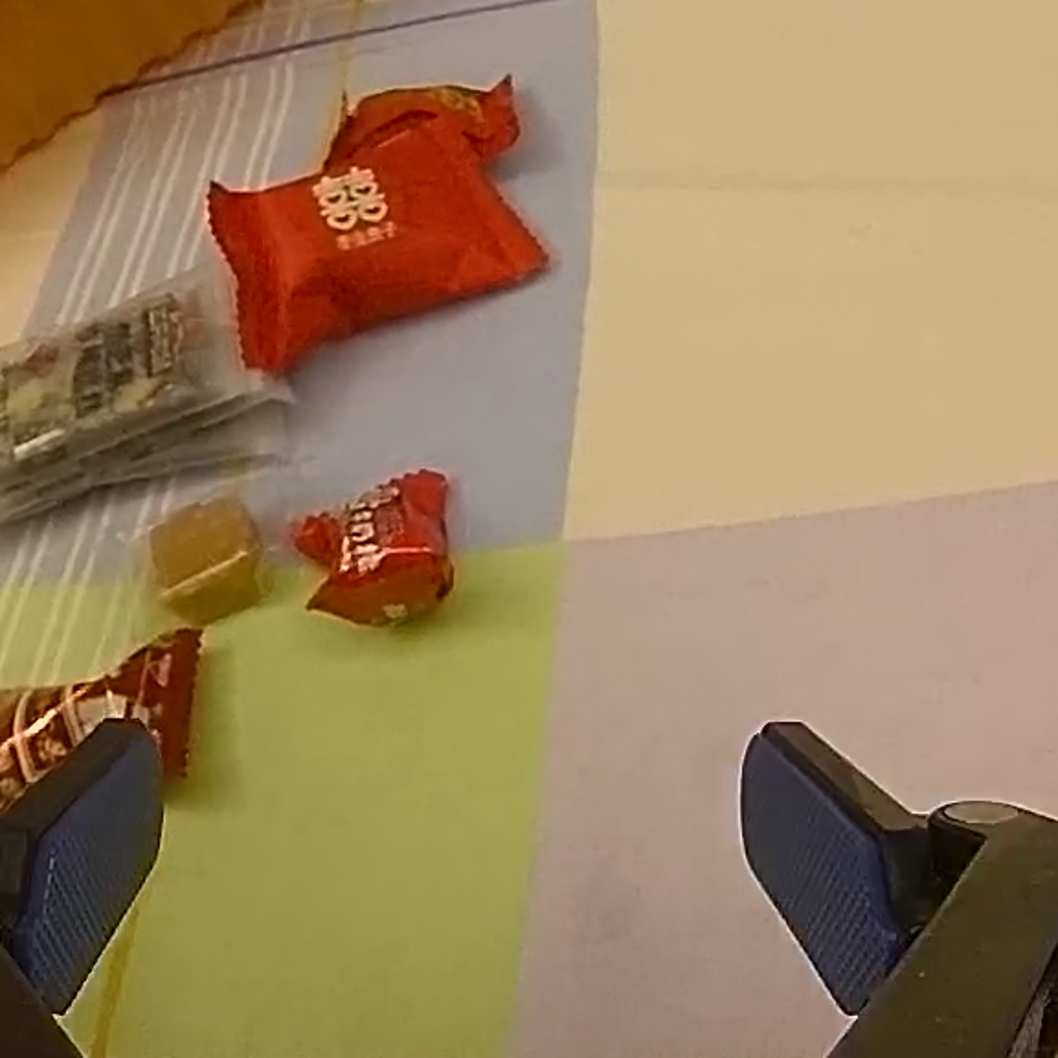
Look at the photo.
**To push the small brown candy near (204, 559) out of the shot without it ever being centred, should the camera turn right or left?**
Right

**To push the small brown candy near (204, 559) off the farther of the photo's left and right edges, which side of it do I poke, left or right?**
Left

